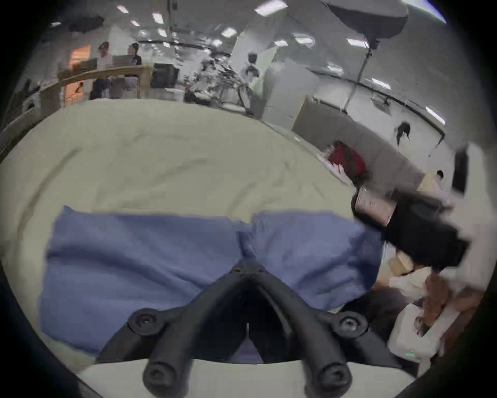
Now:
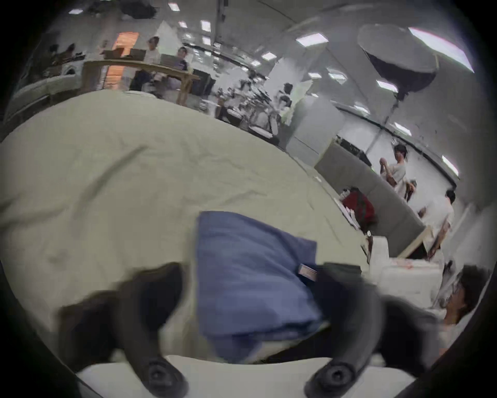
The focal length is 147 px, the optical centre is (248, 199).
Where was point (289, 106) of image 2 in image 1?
[257, 75]
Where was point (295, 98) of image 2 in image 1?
[262, 67]
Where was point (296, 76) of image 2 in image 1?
[260, 45]
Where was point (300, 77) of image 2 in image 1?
[265, 46]
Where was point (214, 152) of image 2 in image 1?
[156, 131]
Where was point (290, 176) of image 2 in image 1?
[258, 138]
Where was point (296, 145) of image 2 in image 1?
[271, 113]
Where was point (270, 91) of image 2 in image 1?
[235, 65]
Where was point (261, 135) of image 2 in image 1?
[234, 110]
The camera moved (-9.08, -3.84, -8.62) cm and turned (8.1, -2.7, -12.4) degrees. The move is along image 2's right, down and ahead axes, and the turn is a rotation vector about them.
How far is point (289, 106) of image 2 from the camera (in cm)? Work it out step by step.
In image 1: (257, 75)
Lens distortion: too large to triangulate
Depth ≈ 263.3 cm
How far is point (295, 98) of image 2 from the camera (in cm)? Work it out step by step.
In image 1: (262, 67)
Lens distortion: too large to triangulate
Depth ≈ 308.6 cm
